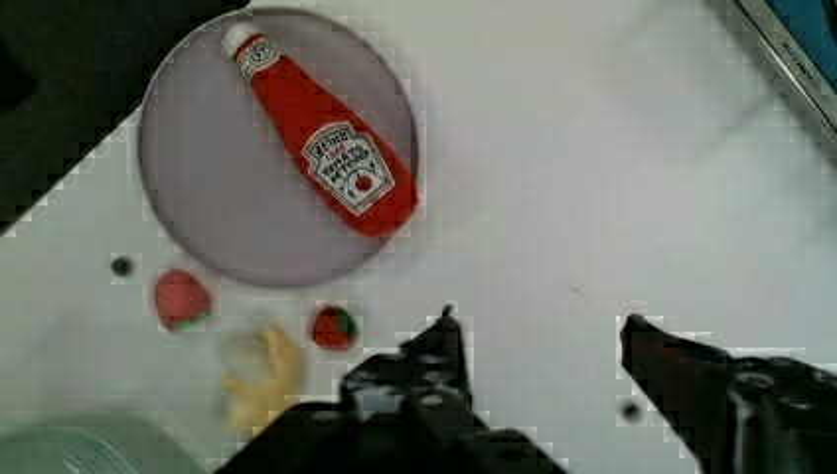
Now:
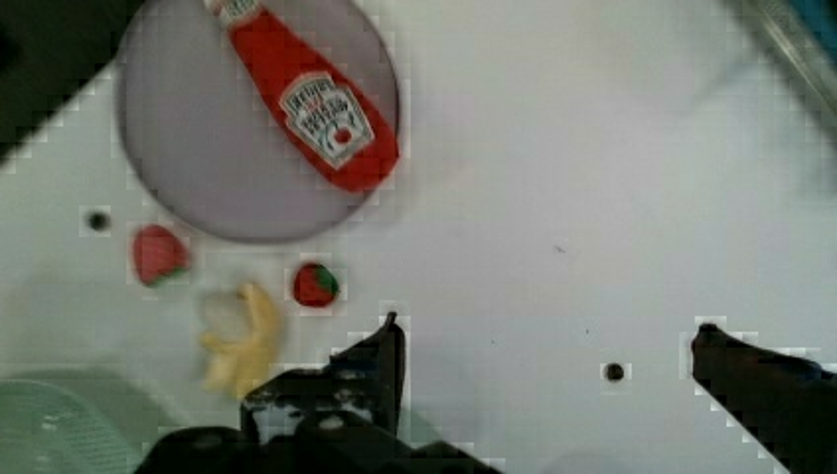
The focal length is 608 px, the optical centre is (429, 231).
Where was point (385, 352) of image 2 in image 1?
on the gripper
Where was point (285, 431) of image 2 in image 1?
on the gripper
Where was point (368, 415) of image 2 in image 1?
on the gripper
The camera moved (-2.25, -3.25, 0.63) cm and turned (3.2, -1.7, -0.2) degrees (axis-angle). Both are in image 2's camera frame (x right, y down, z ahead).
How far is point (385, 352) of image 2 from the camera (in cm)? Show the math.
Same point in image 1: it moves with the camera, so can't triangulate
Estimated depth: about 13.6 cm
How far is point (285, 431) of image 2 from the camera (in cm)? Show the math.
Same point in image 1: it moves with the camera, so can't triangulate
Estimated depth: about 10.3 cm
